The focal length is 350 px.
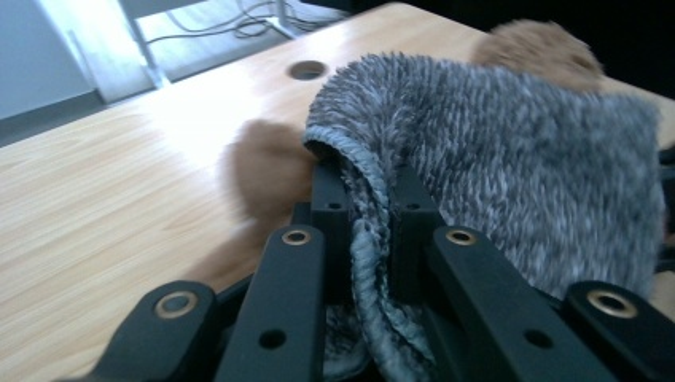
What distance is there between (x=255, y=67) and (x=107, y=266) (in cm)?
29.2

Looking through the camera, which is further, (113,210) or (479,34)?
(479,34)

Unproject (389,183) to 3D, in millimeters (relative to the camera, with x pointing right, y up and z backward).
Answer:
(14, 2, -96)

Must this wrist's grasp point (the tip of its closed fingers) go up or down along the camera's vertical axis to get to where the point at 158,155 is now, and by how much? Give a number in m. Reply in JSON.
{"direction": "up", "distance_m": 0.030}

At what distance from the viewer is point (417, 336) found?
84 mm

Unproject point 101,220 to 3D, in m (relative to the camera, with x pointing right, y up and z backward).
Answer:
(-0.192, -0.024, -0.279)

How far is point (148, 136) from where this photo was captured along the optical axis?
352 millimetres

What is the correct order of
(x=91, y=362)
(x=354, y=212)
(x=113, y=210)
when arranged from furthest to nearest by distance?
1. (x=113, y=210)
2. (x=91, y=362)
3. (x=354, y=212)

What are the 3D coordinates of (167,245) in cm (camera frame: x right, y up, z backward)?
(-12.8, -4.1, -26.0)

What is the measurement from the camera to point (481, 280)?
63 mm

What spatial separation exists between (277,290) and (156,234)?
0.244 metres

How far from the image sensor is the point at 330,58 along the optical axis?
45.0 cm

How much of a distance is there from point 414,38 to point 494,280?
478 mm

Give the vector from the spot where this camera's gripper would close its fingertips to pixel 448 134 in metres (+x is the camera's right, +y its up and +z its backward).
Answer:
(0.041, 0.019, -0.037)

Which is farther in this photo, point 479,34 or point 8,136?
point 8,136

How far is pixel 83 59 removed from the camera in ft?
5.627

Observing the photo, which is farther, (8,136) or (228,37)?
(228,37)

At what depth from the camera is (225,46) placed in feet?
5.987

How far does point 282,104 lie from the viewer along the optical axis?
0.382 m

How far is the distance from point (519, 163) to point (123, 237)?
276mm

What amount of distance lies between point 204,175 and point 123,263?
0.096 metres

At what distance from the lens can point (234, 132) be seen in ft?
1.151

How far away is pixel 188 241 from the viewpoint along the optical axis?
262 mm

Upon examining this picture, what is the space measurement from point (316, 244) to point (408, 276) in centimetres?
2.8

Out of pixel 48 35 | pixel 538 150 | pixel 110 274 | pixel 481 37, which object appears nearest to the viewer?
pixel 538 150

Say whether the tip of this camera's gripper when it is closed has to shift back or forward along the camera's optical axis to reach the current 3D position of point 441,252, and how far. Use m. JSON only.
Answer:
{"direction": "back", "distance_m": 0.036}

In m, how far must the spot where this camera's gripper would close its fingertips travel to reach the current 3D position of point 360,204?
0.017
